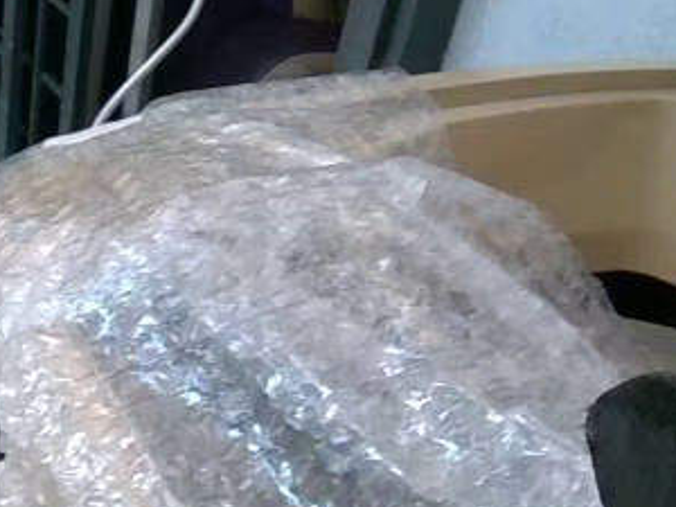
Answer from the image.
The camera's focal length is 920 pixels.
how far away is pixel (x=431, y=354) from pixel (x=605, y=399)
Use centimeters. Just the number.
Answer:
6.9
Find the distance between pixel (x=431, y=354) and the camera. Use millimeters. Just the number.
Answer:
174
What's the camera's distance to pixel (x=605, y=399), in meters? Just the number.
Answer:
0.106
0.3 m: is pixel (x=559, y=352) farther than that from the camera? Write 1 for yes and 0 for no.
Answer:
0
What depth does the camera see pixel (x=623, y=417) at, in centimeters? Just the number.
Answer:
9.9
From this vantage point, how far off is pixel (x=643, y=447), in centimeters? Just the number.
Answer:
9.4
